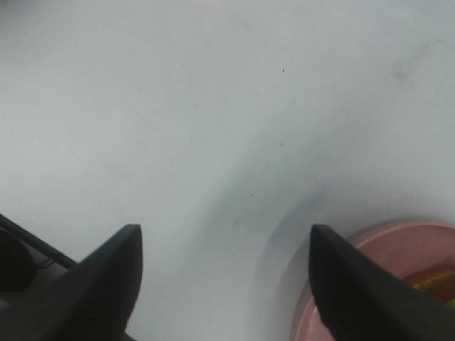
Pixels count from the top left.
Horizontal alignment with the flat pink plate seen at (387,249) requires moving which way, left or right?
right
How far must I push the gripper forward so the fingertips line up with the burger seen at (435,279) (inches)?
about 5 in
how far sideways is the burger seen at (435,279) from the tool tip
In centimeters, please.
17 cm right
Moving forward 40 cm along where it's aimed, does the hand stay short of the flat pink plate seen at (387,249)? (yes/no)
no
